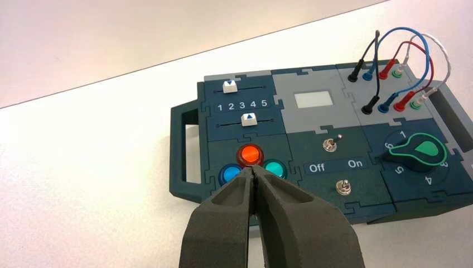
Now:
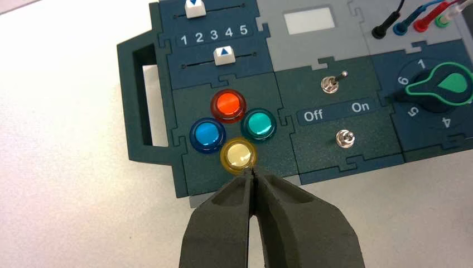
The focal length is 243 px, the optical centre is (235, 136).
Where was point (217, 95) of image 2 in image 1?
[241, 147]
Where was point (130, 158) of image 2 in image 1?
[170, 192]
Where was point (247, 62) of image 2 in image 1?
[266, 125]
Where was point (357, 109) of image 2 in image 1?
[352, 165]
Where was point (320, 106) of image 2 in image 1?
[322, 161]
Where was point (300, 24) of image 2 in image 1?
[306, 101]
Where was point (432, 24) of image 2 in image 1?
[407, 106]
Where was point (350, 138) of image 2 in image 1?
[347, 187]
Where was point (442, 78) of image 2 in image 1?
[417, 144]
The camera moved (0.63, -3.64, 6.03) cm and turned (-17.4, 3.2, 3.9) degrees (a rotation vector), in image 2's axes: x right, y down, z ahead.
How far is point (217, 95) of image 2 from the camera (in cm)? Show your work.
Match in image 1: (241, 147)
Lens distortion: small
With the camera's turn undone = (241, 147) rotated by (17.4, -3.2, -3.9) degrees = (225, 72)
Shift in y = 72 − 95 = -23 px
Pixels from centre = 72 − 136 = -64 px
Depth = (focal length × move down − pixels from centre × move ahead) ÷ shift = (243 × (-3.64) − (-64) × 6.03) ÷ (-23) = (-884.52 − (-385.92)) ÷ (-23) = -498.6 ÷ (-23) = 21.7 cm
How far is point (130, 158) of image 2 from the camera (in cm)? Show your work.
Match in image 1: (170, 192)
Lens distortion: small
With the camera's turn undone = (170, 192) rotated by (17.4, -3.2, -3.9) degrees = (158, 122)
Shift in y = 122 − 158 = -36 px
Pixels from centre = 122 − 136 = -14 px
Depth = (focal length × move down − pixels from centre × move ahead) ÷ shift = (243 × (-3.64) − (-14) × 6.03) ÷ (-36) = (-884.52 − (-84.42)) ÷ (-36) = -800.1 ÷ (-36) = 22.2 cm
